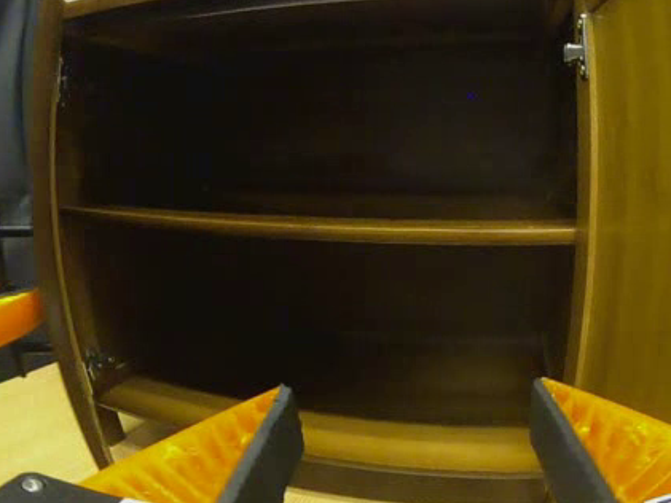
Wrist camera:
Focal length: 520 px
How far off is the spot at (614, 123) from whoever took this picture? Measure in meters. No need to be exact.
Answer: About 0.28 m.
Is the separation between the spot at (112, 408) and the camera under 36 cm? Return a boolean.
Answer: False
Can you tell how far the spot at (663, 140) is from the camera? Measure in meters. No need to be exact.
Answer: About 0.21 m.
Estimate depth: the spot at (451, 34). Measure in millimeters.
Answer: About 495 mm.
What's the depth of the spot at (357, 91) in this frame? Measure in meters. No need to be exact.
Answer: About 0.75 m.
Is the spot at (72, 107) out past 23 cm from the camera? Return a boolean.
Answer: True
